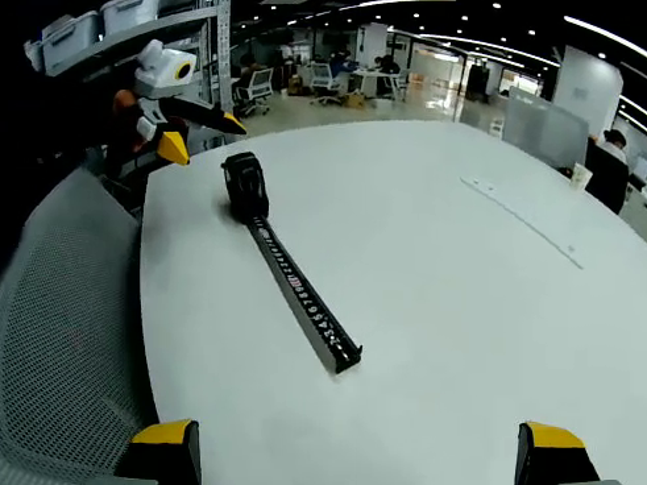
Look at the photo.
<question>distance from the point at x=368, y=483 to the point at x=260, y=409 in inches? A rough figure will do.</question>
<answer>4</answer>
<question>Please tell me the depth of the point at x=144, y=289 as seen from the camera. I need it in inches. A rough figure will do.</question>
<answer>11</answer>
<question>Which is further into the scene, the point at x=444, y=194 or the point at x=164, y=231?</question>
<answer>point at x=444, y=194</answer>
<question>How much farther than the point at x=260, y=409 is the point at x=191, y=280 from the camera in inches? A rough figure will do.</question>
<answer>4</answer>
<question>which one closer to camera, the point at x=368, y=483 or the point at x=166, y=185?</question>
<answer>point at x=368, y=483</answer>
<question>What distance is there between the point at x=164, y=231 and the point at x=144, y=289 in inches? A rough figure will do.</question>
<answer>5</answer>
